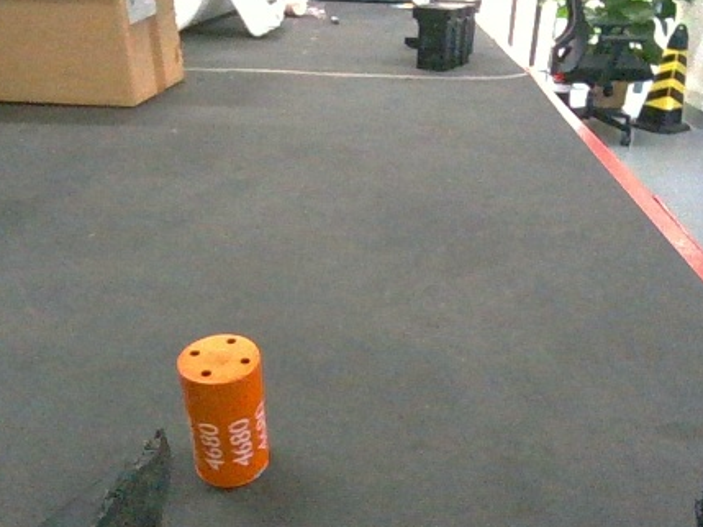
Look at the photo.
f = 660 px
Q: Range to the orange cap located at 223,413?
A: 349 mm
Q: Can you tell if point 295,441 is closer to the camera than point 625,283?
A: yep
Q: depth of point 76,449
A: 406 mm
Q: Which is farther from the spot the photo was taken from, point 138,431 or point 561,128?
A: point 561,128
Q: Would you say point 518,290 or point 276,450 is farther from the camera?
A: point 518,290
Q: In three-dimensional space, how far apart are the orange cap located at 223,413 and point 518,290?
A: 348 mm
